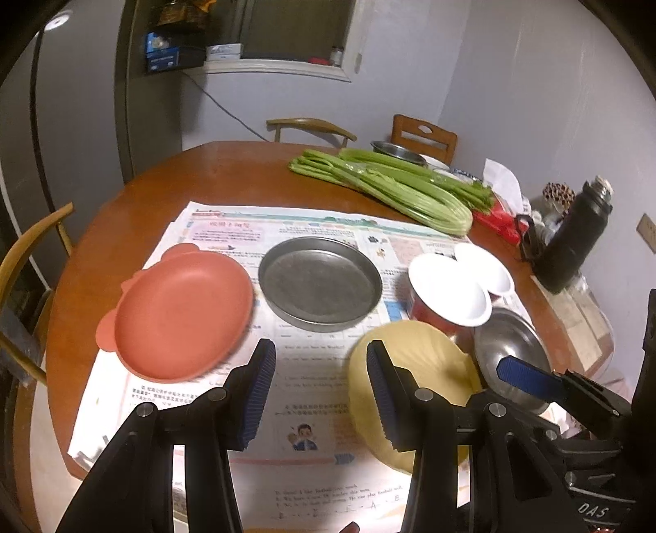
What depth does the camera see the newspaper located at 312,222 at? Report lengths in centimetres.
38.4 centimetres
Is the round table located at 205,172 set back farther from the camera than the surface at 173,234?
yes
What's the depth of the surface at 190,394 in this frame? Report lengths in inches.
7.0 inches
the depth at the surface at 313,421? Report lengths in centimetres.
18.3 centimetres
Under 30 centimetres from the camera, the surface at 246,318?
yes
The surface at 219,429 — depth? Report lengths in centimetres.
6.3 centimetres
